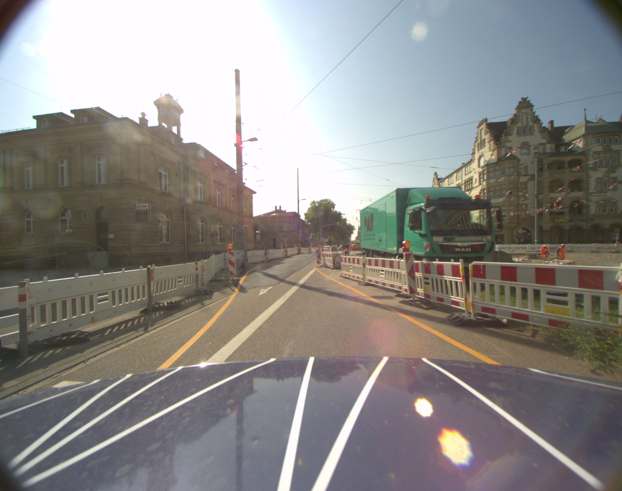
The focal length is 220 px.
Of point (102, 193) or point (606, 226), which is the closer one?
point (102, 193)

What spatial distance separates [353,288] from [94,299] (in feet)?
22.9

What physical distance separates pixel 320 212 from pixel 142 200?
55.9 metres

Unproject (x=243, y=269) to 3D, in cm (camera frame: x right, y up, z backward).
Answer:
(-456, -145, -1450)

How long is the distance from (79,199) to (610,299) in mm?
25091

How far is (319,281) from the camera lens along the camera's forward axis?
33.4 feet

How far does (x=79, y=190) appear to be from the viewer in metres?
16.0

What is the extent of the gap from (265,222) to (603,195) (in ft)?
216

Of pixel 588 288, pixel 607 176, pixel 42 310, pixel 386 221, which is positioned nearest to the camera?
pixel 588 288

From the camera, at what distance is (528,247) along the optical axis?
32.4m

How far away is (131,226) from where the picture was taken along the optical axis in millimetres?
15573

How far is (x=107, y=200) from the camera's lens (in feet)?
51.7

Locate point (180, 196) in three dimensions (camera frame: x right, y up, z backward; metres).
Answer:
(-12.53, 4.86, -20.76)

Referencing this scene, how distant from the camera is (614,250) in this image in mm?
27348

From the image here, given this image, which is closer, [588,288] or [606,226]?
[588,288]

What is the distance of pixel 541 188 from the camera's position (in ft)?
120

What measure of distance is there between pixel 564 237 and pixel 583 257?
51.5 ft

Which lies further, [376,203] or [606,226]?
[606,226]

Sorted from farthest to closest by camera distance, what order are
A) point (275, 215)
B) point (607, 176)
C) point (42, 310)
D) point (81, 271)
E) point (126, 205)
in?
point (275, 215) > point (607, 176) > point (126, 205) > point (81, 271) > point (42, 310)

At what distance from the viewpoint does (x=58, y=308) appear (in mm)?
3726

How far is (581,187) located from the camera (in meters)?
34.2

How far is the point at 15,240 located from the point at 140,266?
1093cm

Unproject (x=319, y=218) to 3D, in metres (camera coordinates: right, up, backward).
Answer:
(2.49, 9.94, -73.08)
